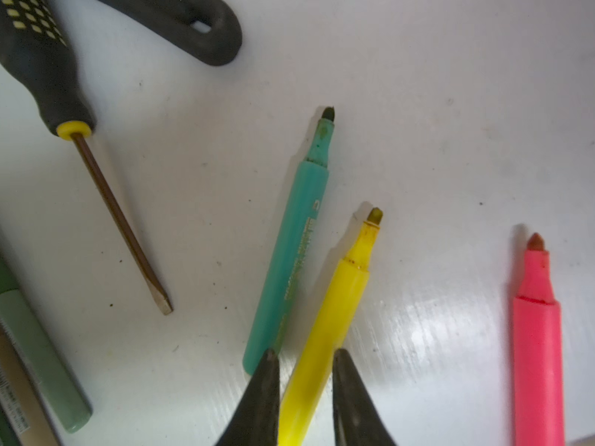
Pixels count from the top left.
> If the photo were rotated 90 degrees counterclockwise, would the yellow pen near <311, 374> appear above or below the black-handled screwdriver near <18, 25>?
above
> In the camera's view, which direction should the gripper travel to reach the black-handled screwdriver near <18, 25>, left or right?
left
